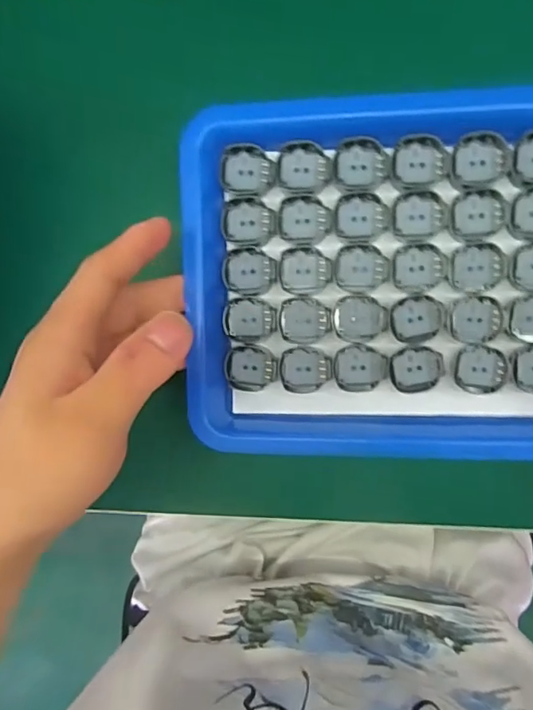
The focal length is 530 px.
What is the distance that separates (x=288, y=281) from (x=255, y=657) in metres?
0.212

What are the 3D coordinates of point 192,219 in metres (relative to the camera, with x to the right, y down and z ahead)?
(-0.037, -0.069, 0.279)

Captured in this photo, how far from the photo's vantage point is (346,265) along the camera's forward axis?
277 millimetres

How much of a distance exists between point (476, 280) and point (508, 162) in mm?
58

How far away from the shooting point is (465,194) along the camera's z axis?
0.264m

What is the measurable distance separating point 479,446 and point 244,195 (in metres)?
0.188

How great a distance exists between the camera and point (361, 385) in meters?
0.279

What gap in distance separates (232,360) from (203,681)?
16.9cm

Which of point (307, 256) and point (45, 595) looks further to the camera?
point (45, 595)

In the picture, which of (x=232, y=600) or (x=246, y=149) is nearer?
(x=246, y=149)

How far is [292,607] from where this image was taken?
12.50 inches

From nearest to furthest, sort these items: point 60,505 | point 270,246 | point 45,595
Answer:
point 60,505
point 270,246
point 45,595

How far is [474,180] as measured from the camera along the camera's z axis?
263mm

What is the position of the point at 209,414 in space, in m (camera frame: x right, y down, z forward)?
(-0.030, 0.032, 0.284)

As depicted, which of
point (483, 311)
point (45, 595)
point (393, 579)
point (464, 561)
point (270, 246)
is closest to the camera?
point (483, 311)

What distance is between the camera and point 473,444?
0.287m

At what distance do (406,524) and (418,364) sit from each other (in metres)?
0.166

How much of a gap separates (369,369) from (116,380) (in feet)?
0.439

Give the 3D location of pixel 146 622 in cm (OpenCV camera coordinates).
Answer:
(-7.1, 16.0, 31.2)

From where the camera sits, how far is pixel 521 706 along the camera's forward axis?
280 millimetres

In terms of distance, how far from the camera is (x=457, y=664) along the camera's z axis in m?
0.305

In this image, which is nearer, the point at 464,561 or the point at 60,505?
the point at 60,505

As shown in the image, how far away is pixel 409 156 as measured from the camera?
268mm
